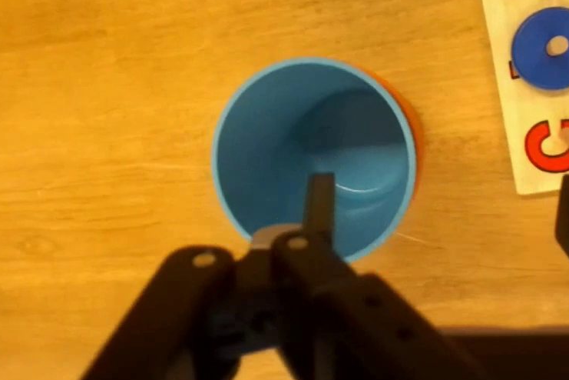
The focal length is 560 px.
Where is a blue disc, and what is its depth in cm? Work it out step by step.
Position in the image: (551, 72)
Opposite edges: (555, 7), (555, 89)
Apparent span = 89 − 7 = 82 px
Real span ≈ 3.8 cm
Depth = focal length × real span ÷ apparent span = 560 × 3.8 ÷ 82 = 26.0 cm
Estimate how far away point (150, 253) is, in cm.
34.9
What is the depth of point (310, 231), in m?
0.13
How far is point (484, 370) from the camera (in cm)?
8.3
